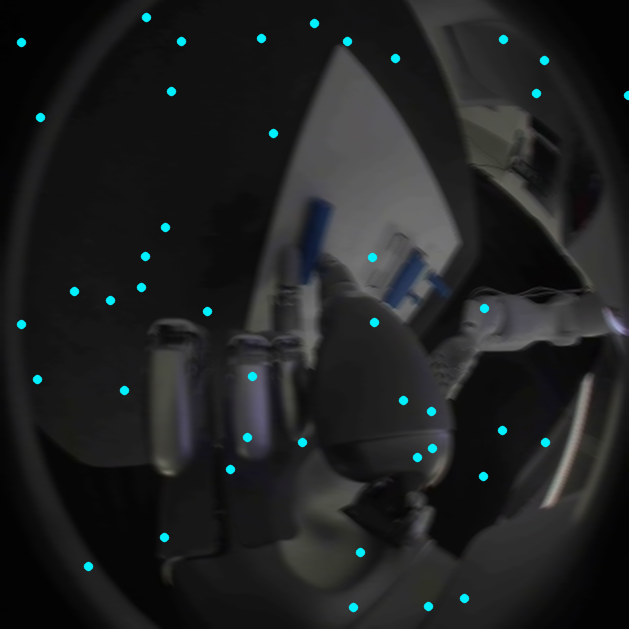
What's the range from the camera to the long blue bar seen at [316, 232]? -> Approx. 11 centimetres.
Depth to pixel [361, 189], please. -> Approx. 12 centimetres.
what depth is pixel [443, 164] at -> Approx. 14 centimetres.
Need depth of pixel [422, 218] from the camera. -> Approx. 18 centimetres.
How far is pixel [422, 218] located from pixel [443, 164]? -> Approx. 6 centimetres.
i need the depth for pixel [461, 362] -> Approx. 31 centimetres.
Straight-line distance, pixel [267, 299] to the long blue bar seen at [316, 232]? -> Approx. 6 centimetres.
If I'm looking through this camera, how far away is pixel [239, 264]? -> Approx. 12 centimetres.
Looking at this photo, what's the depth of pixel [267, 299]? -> Approx. 14 centimetres.
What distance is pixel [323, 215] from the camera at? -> Approx. 11 centimetres.
